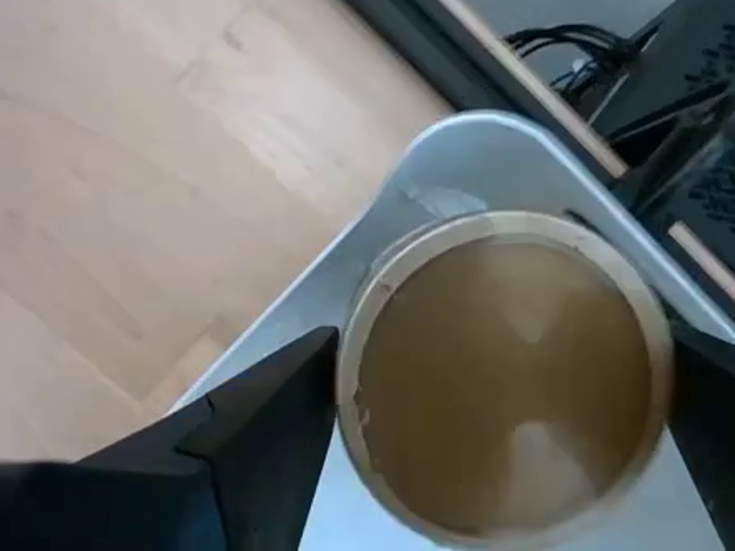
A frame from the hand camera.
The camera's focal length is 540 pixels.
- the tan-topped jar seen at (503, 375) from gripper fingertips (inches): 0.6
